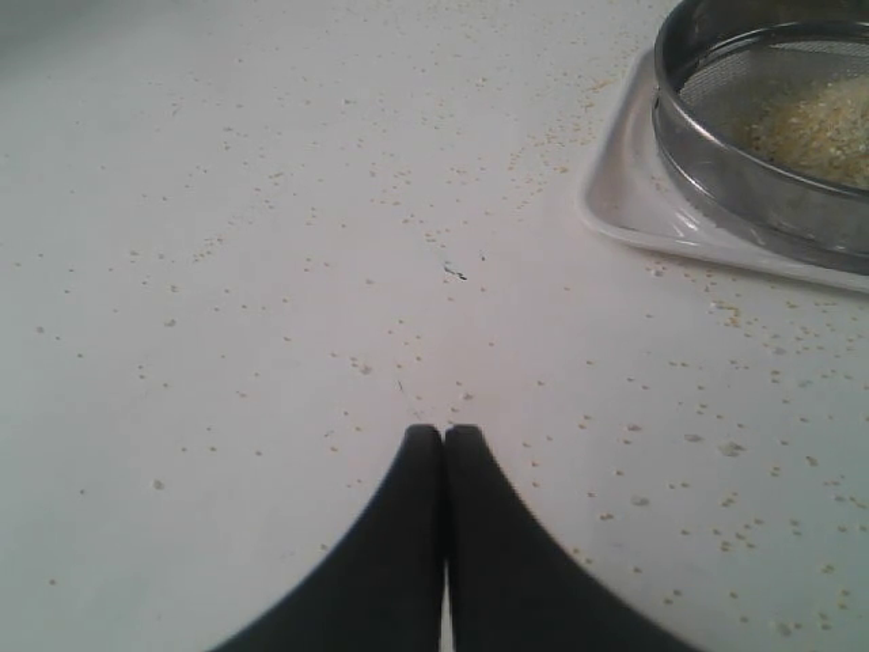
Does the sieve lie left or right of the jaws?
[A] left
[B] right
B

In the direction the gripper is pointing, how far off is the white tray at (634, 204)?
[A] 15.7 centimetres
[B] 23.7 centimetres
B

How far up or down in the gripper frame must the TCP shift to be aligned with the sieve?
[A] down: 6.2 centimetres
[B] up: 6.2 centimetres
B

